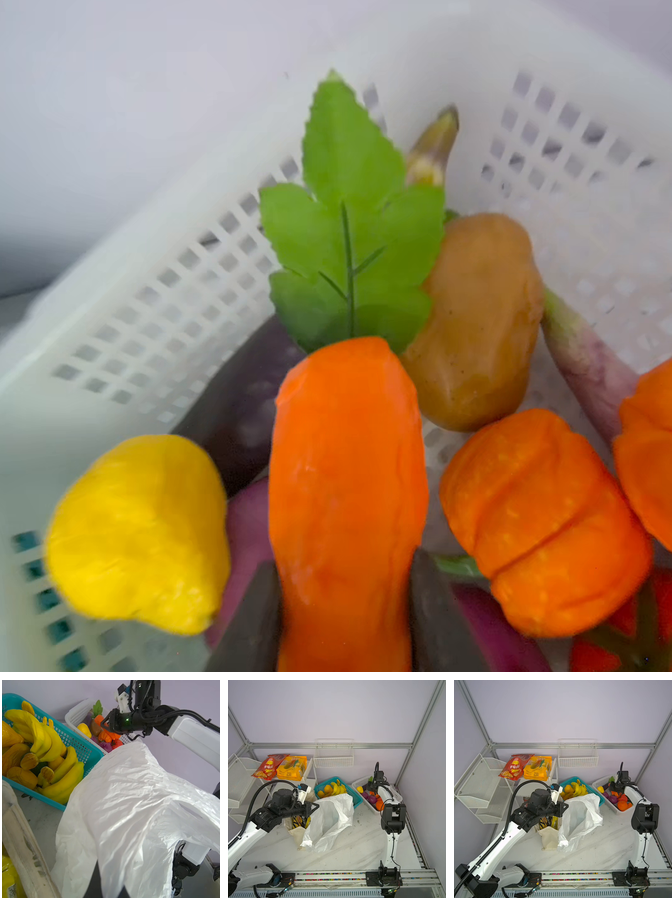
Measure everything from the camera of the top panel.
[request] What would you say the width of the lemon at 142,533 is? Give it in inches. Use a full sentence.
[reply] The lemon at 142,533 is roughly 2.1 in across.
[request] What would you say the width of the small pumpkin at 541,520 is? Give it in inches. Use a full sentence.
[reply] The small pumpkin at 541,520 is roughly 2.0 in across.
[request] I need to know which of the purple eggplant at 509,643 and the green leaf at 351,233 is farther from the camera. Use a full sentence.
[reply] Between the purple eggplant at 509,643 and the green leaf at 351,233, the more distant from the lens is the purple eggplant.
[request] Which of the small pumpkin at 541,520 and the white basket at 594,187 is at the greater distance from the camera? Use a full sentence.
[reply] In terms of distance to the camera, between the small pumpkin at 541,520 and the white basket at 594,187 the larger belongs to the white basket.
